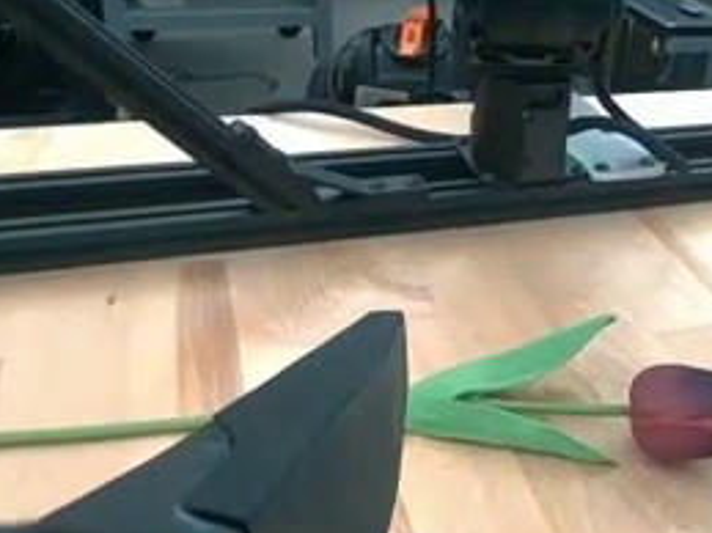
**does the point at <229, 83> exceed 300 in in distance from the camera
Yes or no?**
no

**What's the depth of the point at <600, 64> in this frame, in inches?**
It's 18.3 in away.

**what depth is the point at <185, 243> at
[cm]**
About 46.8 cm.

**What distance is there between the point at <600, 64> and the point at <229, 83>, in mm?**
Approximately 2606 mm.

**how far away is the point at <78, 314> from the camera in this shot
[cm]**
Maybe 42.7 cm.

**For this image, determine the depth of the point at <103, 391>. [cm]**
Roughly 38.2 cm.

